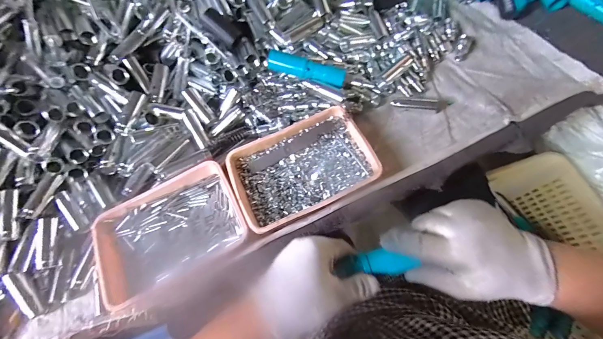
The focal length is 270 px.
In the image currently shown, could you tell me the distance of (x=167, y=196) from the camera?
1.367 ft

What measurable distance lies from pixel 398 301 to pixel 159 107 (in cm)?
50.2

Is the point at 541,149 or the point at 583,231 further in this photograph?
the point at 541,149

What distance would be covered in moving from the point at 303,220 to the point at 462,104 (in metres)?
0.33

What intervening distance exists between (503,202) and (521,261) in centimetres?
83.5

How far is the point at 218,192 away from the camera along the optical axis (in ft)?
1.38

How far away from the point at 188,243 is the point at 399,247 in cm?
28.9

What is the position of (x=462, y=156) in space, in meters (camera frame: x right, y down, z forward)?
(0.251, -0.020, 0.423)

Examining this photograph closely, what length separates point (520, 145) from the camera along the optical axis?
1.440ft

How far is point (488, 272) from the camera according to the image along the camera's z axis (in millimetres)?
234

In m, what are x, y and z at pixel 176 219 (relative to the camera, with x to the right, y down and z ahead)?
(-0.187, 0.075, 0.405)

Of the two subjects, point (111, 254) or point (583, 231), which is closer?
point (111, 254)

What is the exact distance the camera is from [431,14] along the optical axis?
52.9 centimetres

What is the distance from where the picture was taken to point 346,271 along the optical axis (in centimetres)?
28.0

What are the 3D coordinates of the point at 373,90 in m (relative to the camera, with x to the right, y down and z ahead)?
(0.124, -0.135, 0.465)

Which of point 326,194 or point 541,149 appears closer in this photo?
point 326,194

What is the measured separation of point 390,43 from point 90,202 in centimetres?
56.6

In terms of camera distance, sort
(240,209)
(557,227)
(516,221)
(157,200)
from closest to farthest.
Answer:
1. (240,209)
2. (157,200)
3. (557,227)
4. (516,221)

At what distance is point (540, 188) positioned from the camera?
31.15 inches

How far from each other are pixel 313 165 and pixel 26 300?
0.44 m

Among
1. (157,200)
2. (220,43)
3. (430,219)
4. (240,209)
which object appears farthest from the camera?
(220,43)

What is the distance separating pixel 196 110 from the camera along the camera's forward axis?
447mm

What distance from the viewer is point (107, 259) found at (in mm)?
379
